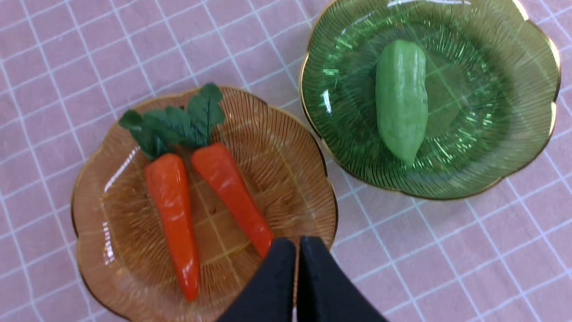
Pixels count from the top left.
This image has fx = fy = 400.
Operator: I'd like the distance from the camera to the amber plate at <290, 179>.
Robot: 41.3 centimeters
Operator: Which lies at the greater depth: the point at <401, 155> or the point at <106, 65>?
Robot: The point at <106, 65>
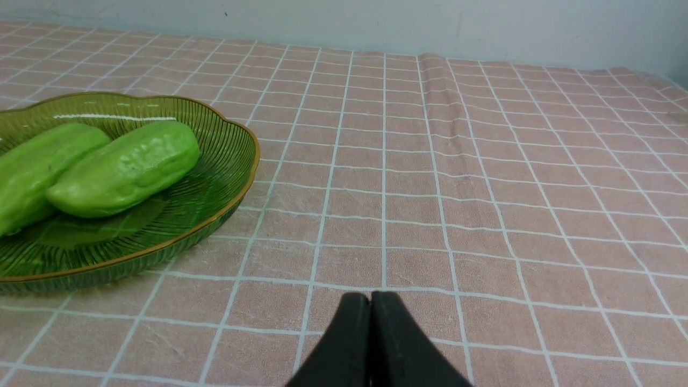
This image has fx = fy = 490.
Operator: I'd like the distance from the camera to the point at <151, 302>.
Robot: 30.1 centimeters
Operator: Which lies at the greater depth: the point at <63, 37> or the point at <568, 124>?
Robot: The point at <63, 37>
